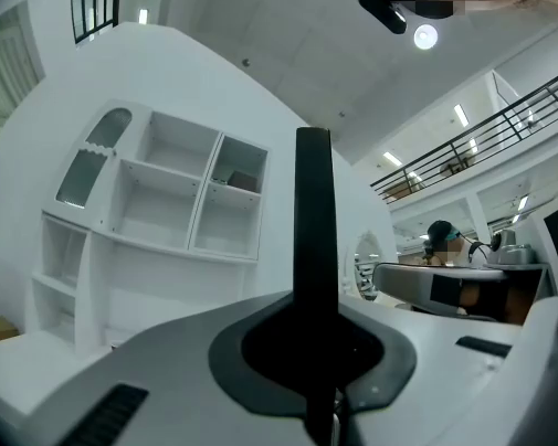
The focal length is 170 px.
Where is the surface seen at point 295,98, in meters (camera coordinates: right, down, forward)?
(0.299, -2.868, 3.270)

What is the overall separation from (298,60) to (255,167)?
3174 mm

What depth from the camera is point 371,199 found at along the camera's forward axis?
1808 mm

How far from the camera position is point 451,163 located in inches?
98.46

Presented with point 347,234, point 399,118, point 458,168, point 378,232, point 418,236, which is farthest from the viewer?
point 418,236

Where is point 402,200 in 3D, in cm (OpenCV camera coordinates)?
(297.0, -52.2, 334.0)

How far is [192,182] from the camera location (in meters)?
0.76

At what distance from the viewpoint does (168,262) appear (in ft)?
2.62

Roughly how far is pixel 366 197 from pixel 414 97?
10.661 ft

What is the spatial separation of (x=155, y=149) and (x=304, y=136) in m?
1.17

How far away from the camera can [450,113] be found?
211.3 centimetres

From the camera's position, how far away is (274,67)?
266.2 cm

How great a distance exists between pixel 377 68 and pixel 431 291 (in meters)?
4.24

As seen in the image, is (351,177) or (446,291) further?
(351,177)

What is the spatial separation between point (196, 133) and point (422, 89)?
4.46 metres

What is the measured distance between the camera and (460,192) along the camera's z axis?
2202 millimetres

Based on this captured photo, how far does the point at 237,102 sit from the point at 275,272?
1446 millimetres

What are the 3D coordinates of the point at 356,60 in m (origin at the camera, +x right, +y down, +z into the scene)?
(1.392, -3.207, 2.185)

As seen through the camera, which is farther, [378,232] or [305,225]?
[378,232]

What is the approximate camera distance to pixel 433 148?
9.367ft

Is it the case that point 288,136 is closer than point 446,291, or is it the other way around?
point 446,291

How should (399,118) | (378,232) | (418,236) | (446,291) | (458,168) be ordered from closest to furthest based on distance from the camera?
(446,291), (378,232), (458,168), (399,118), (418,236)

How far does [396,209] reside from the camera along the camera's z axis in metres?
3.52
